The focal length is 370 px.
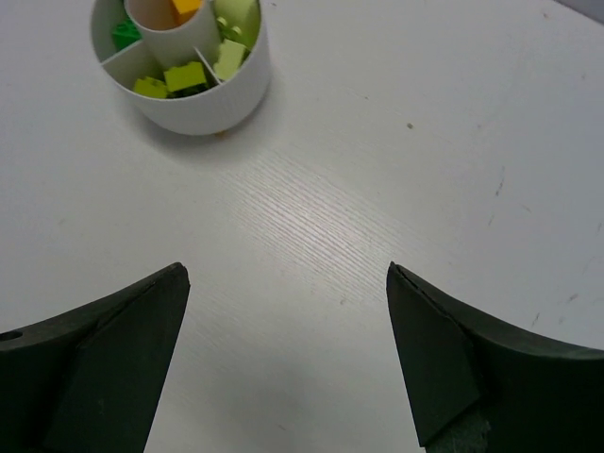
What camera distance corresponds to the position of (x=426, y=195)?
1.234 ft

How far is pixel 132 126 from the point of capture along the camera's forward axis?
0.394m

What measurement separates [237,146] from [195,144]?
0.044 meters

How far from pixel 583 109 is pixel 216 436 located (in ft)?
1.639

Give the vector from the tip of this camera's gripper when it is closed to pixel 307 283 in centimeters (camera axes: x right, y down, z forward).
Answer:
(1.1, 3.4, 21.4)

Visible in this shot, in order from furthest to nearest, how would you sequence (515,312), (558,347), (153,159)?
(153,159)
(515,312)
(558,347)

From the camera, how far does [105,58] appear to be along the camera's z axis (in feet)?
1.033

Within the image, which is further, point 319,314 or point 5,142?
point 5,142

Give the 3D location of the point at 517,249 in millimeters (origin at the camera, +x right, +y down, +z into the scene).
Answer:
(215, 17, 366)

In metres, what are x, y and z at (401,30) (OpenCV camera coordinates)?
(0.110, -0.224, 0.408)

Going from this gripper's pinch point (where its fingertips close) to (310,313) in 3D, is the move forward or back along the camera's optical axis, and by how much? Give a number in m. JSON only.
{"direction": "forward", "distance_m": 0.209}

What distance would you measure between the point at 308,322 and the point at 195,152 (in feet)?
0.688

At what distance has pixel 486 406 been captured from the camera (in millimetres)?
72

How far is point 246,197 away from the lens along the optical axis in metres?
0.378

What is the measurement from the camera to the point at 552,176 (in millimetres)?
378

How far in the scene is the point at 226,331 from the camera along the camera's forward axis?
14.05 inches

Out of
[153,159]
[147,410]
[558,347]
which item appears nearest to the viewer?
[558,347]

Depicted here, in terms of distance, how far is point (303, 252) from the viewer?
0.368 meters

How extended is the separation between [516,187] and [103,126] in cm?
44.0

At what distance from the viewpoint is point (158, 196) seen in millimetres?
380

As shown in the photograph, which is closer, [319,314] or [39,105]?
[319,314]

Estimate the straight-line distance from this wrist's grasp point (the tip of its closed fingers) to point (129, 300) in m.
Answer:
0.063

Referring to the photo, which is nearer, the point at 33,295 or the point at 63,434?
the point at 63,434

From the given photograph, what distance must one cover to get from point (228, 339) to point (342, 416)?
129 mm

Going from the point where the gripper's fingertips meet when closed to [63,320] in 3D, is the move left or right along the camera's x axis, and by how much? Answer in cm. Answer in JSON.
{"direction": "left", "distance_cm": 5.1}

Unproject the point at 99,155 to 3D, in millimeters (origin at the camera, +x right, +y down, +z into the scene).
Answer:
(-215, -82, 389)

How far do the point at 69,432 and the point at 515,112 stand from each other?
0.451m
